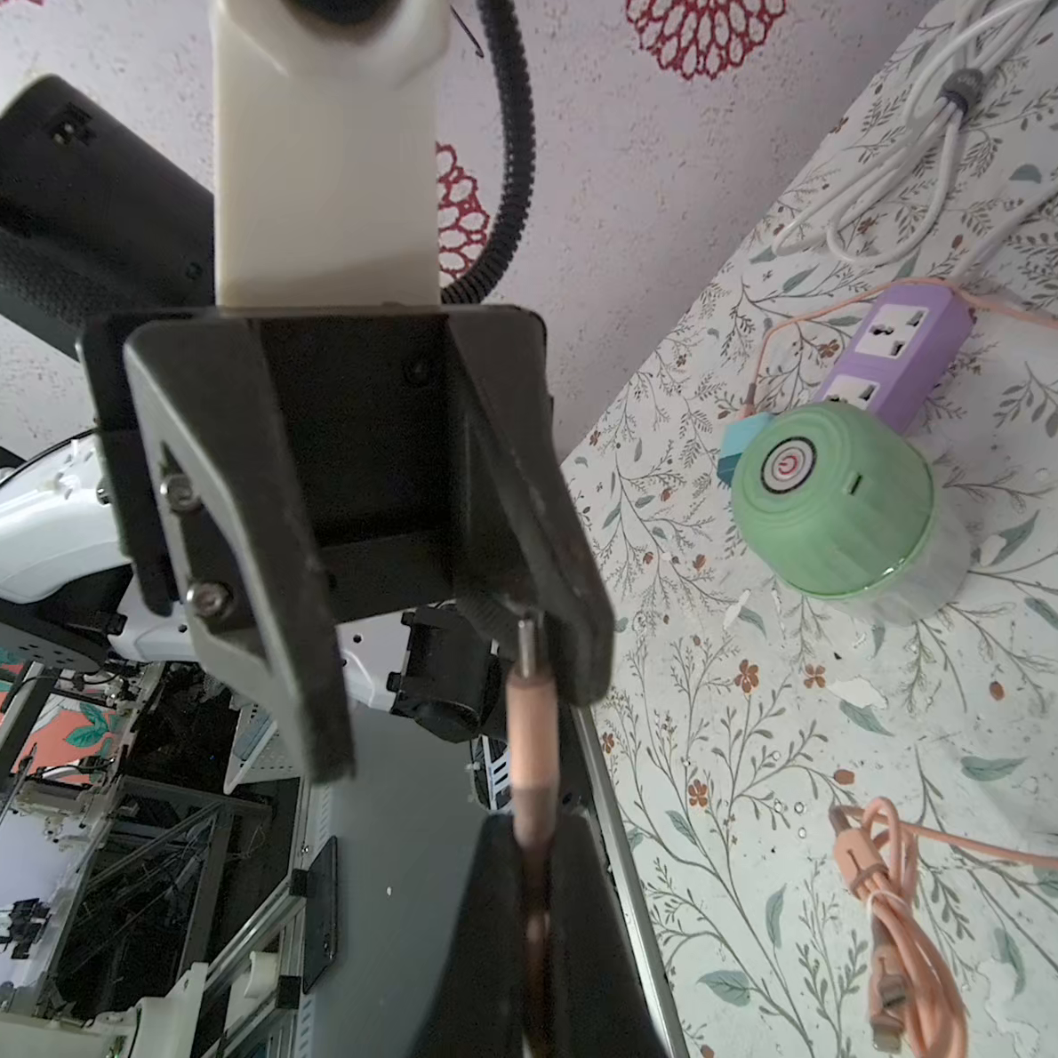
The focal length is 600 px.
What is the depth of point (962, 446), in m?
0.345
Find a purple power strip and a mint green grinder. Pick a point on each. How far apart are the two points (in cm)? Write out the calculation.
Purple power strip: at (912, 333), depth ≈ 36.6 cm
Mint green grinder: at (841, 511), depth ≈ 27.0 cm
Gap across the image ≈ 13.8 cm
Depth gap = 36.6 - 27.0 = 9.6 cm
Distance = √(gap across the image² + depth gap²) = √(13.8² + 9.6²) = 16.8 cm
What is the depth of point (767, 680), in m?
0.383
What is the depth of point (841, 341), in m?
0.448
